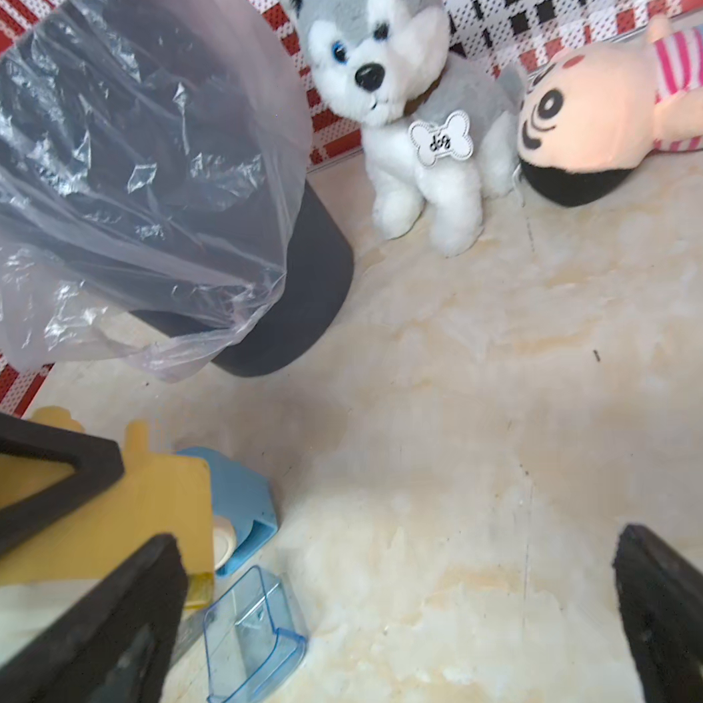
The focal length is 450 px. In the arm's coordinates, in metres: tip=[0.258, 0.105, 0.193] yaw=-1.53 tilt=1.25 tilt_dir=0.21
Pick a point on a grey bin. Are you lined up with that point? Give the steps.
Grey bin: at (111, 146)
Going straight down, the gripper lands at: (576, 674)
Offset right in the picture: about -0.163 m
Offset up in the picture: about 0.218 m
Picture right, in the arm's axes = (cos(yaw), sin(yaw)) = (cos(-1.53), sin(-1.53)) = (0.041, -0.999)
Picture up, in the arm's axes = (-sin(yaw), cos(yaw)) = (0.999, 0.041)
Move = offset right * picture right + offset up * picture up = -0.163 * (0.041, -0.999) + 0.218 * (0.999, 0.041) = (0.211, 0.172) m
New position = tip + move = (0.258, 0.105) + (0.211, 0.172) = (0.469, 0.277) m
Length of the move = sqrt(0.211^2 + 0.172^2) = 0.272 m
Lined up (within 0.02 m)? 0.272 >= 0.02, so no
